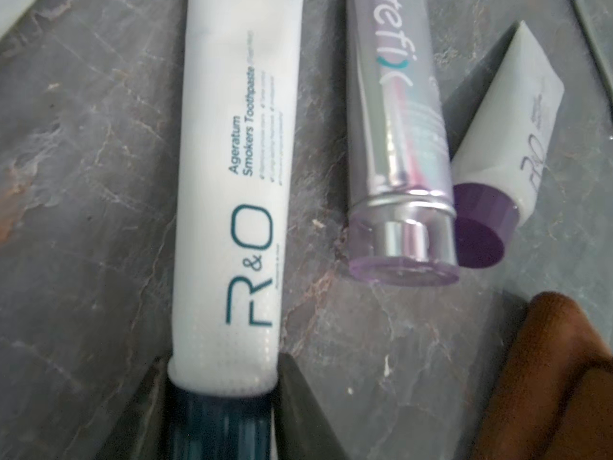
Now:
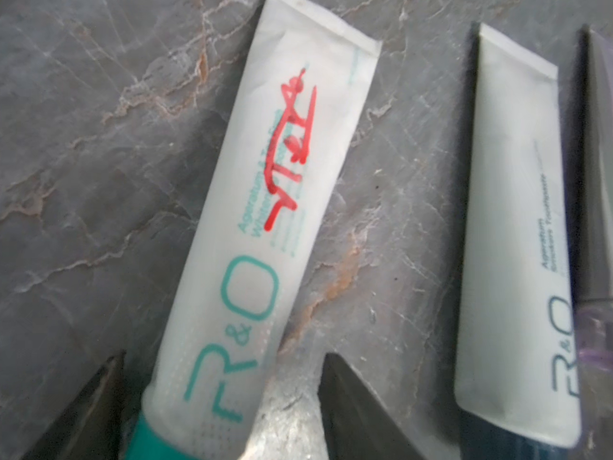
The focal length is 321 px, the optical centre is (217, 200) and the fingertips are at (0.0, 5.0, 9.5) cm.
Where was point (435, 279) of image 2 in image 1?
[154, 211]
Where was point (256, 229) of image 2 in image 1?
out of view
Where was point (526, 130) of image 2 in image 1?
[237, 23]
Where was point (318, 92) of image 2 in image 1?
out of view
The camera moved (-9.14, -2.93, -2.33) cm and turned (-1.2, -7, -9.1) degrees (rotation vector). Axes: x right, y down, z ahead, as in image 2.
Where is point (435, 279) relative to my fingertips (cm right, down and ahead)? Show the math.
Match in image 1: (154, 211)
Lens distortion: small
With the camera's turn undone = (154, 211) rotated by (1.2, 7, 9.1) degrees = (193, 197)
Parallax in x = 193 − 435 = -242 px
Pixels from centre = 193 − 217 = -24 px
Depth = (focal length × move right − pixels from centre × move ahead) / parallax = (321 × (-9.14) − (-24) × (-2.33)) / (-242) = (-2933.94 − 55.92) / (-242) = -2989.86 / (-242) = 12.4 cm
Right of the camera ≈ 8.5 cm
Down from the camera ≈ 2.9 cm
From the fingertips = (right, down, depth) − fingertips = (8.5, 2.9, 12.4) − (0.0, 5.0, 9.5) = (8.5, -2.1, 2.9) cm
Between the fingers? no
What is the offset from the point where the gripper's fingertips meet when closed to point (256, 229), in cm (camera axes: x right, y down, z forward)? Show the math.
Match in image 1: out of view, so can't triangulate
Depth by eye ≈ 8.7 cm
Right of the camera = (x − centre x) × depth / focal length = (256 − 217) × 8.7 / 321 = 1.1 cm
Down from the camera = (y − centre y) × depth / focal length = (229 − 200) × 8.7 / 321 = 0.8 cm
From the fingertips = (right, down, depth) − fingertips = (1.1, 0.8, 8.7) − (0.0, 5.0, 9.5) = (1.1, -4.2, -0.8) cm
Between the fingers? no
